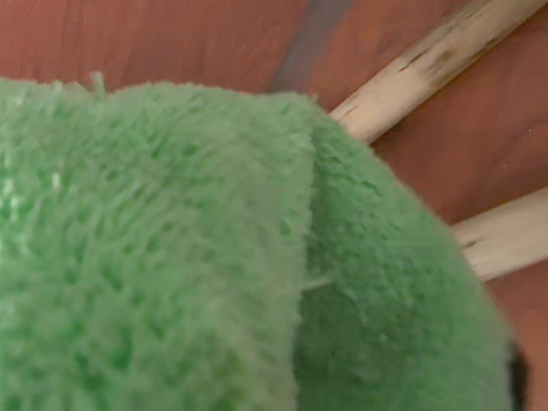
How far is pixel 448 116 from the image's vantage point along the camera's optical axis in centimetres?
29.2

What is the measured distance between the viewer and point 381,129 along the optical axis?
0.965ft

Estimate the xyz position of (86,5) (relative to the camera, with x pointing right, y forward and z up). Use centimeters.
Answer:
(-15.5, 40.7, 16.0)

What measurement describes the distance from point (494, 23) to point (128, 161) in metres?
0.254

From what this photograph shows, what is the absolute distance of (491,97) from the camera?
285 millimetres

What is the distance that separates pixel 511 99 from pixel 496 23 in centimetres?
3.3

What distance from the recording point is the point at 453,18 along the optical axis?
11.03 inches

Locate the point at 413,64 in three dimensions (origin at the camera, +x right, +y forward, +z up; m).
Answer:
(0.064, 0.284, 0.066)

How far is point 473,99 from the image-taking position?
28.8 cm

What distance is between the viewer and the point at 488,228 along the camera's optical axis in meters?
0.264

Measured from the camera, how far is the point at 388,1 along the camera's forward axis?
30.5cm

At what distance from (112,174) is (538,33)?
0.881 feet

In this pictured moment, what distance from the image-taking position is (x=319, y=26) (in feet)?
1.050

